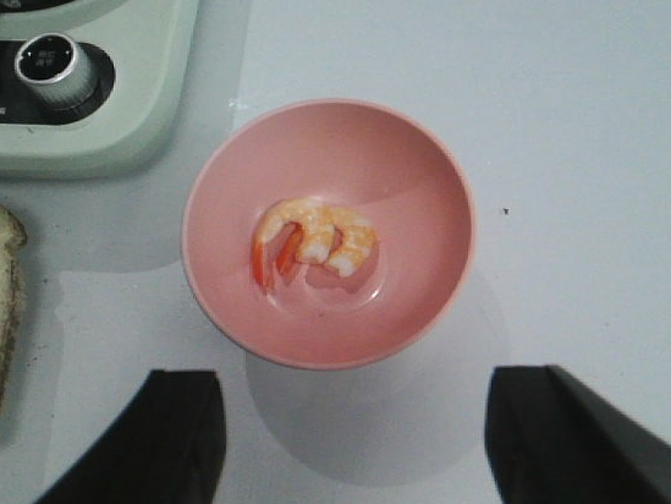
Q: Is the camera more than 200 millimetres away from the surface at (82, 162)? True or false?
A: true
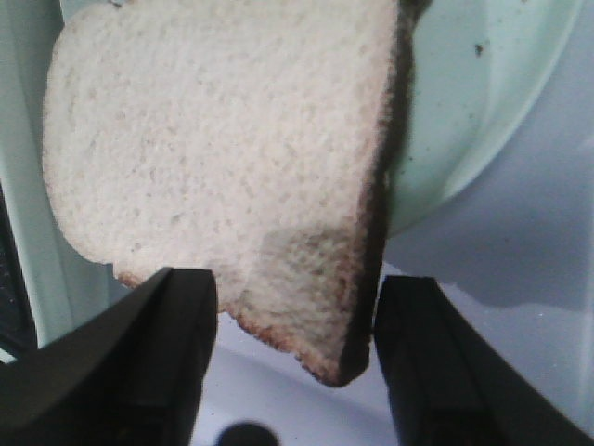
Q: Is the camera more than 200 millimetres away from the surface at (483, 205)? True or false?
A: false
